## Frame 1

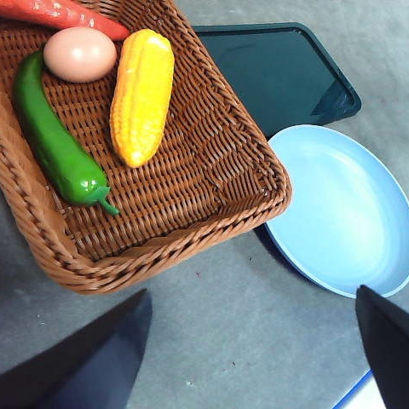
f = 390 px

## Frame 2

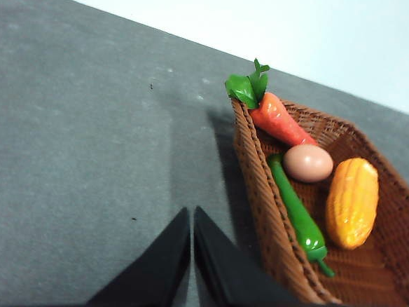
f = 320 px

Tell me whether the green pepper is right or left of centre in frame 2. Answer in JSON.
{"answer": "right"}
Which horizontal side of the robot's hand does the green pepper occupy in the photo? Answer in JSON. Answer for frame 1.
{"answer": "left"}
